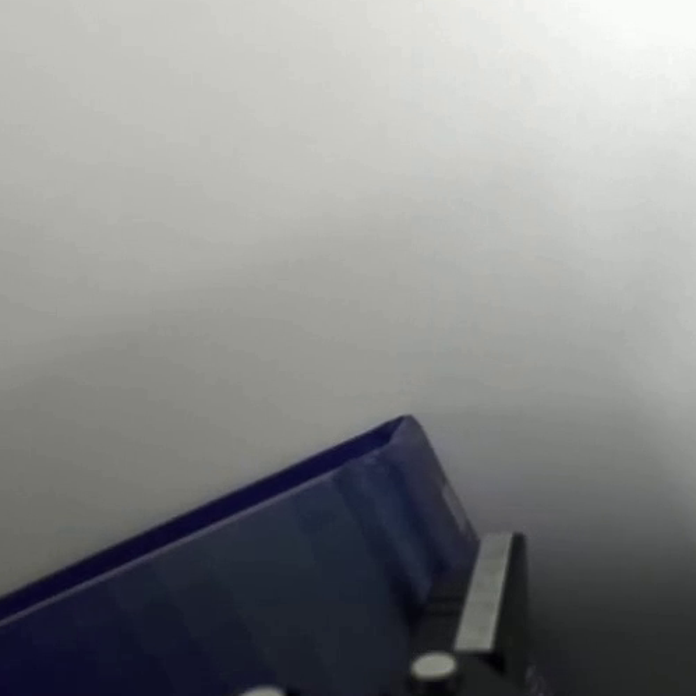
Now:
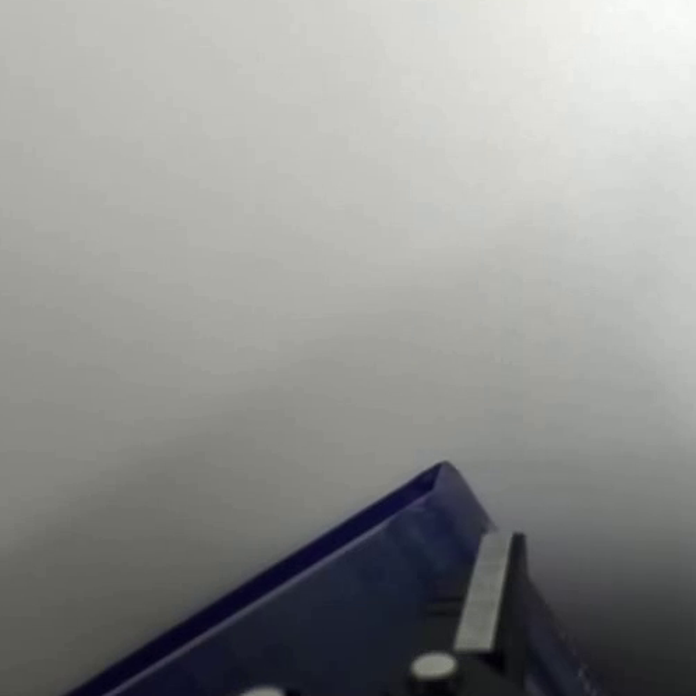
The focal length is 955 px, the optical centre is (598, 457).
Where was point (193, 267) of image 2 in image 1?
[28, 182]
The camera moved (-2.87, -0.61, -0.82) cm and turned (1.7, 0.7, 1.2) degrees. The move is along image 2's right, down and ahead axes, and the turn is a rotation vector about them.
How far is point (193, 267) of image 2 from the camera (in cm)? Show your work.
Match in image 1: (28, 182)
Lens distortion: small
With the camera's turn undone = (28, 182) rotated by (-1.7, -0.7, -1.2) degrees = (11, 223)
Parallax in x = 11 − 193 = -182 px
Pixels from centre = 11 − 598 = -587 px
Depth = (focal length × move right − pixels from centre × move ahead) ÷ parallax = (955 × (-2.87) − (-587) × (-0.82)) ÷ (-182) = (-2740.85 − 481.34) ÷ (-182) = -3222.19 ÷ (-182) = 17.7 cm
